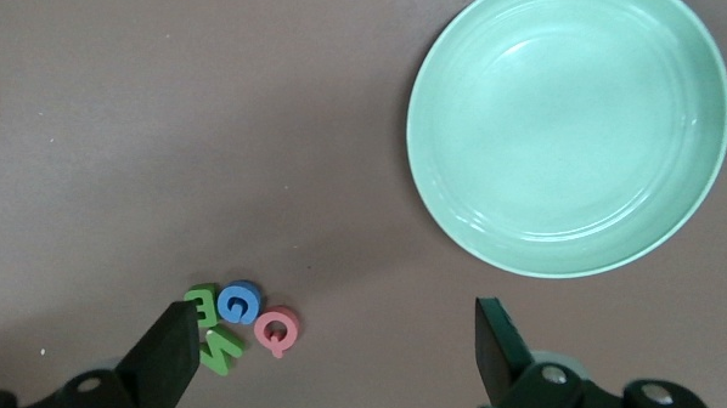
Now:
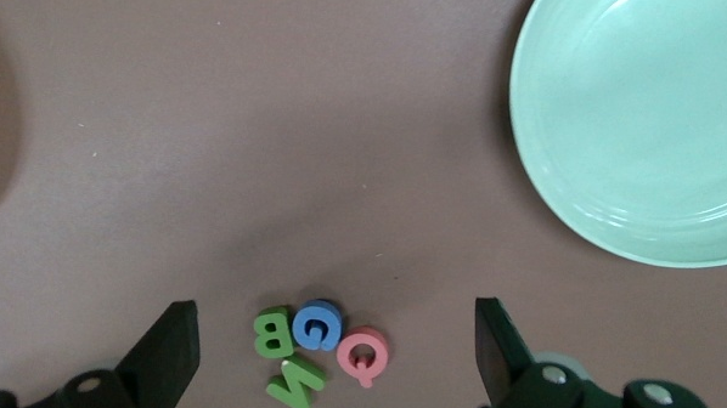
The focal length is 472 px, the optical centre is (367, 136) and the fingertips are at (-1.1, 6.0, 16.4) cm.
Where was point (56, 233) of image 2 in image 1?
[14, 206]
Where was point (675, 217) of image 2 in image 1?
[543, 235]
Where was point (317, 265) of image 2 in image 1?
[242, 251]
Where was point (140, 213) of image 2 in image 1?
[90, 194]
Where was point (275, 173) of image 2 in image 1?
[210, 169]
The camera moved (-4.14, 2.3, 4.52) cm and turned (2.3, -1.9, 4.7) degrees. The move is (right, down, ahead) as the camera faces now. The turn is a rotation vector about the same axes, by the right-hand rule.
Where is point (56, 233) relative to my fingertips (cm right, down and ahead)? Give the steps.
Same point in image 1: (14, 206)
Lens distortion: small
Without the rotation = (14, 206) rotated by (-2.3, 1.9, -4.7) degrees = (43, 251)
Parallax in y = 251 - 233 = 18 px
Pixels from centre = 251 - 136 = 115 px
Depth = (focal length × move down - pixels from centre × move ahead) / parallax = (472 × 2.3 - 115 × 4.52) / 18 = (1085.6 - 519.8) / 18 = 565.8 / 18 = 31.4 cm
Right of the camera ≈ -20.9 cm
Down from the camera ≈ 6.5 cm
From the fingertips = (right, down, depth) - fingertips = (-20.9, 6.5, 31.4) - (-1.1, 6.0, 16.4) = (-19.8, 0.5, 15.0) cm
Between the fingers? no
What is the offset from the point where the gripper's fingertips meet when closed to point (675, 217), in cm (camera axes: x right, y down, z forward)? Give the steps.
Same point in image 1: (543, 235)
Lens distortion: small
Without the rotation = (543, 235) rotated by (-2.3, 1.9, -4.7) degrees = (571, 241)
Parallax in x = 571 - 675 = -104 px
Pixels from centre = 571 - 367 = 204 px
Depth = (focal length × move right - pixels from centre × move ahead) / parallax = (472 × (-4.14) - 204 × 4.52) / (-104) = (-1954.08 - 922.08) / (-104) = -2876.16 / (-104) = 27.7 cm
Right of the camera ≈ 18.3 cm
Down from the camera ≈ 4.8 cm
From the fingertips = (right, down, depth) - fingertips = (18.3, 4.8, 27.7) - (-1.1, 6.0, 16.4) = (19.4, -1.2, 11.3) cm
Between the fingers? no
